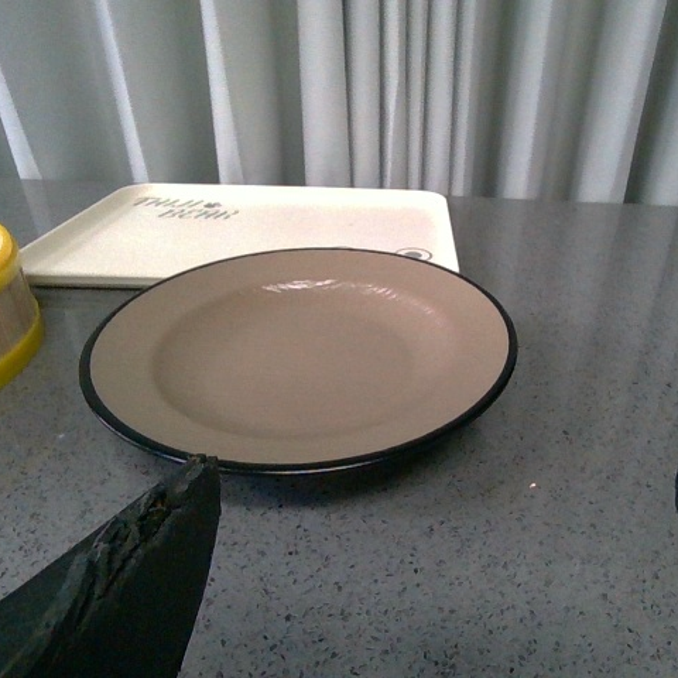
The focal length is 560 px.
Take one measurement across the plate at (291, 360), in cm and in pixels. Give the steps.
True span ≈ 21.4 cm
Edges: (81, 360), (514, 360)
Apparent span = 514 − 81 = 433 px
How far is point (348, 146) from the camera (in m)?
0.69
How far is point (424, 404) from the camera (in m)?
0.27
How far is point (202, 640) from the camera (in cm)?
20.2
